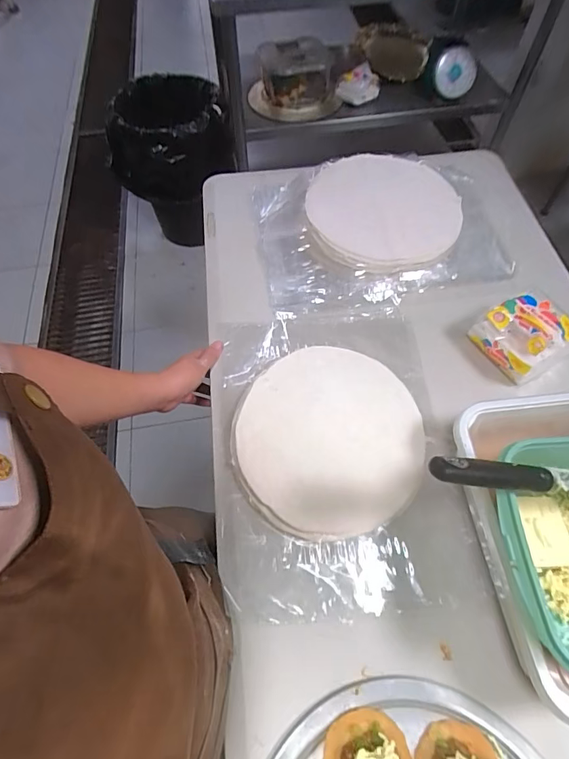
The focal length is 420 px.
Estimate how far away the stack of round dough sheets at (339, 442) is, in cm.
55.1
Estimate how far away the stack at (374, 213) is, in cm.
70.4
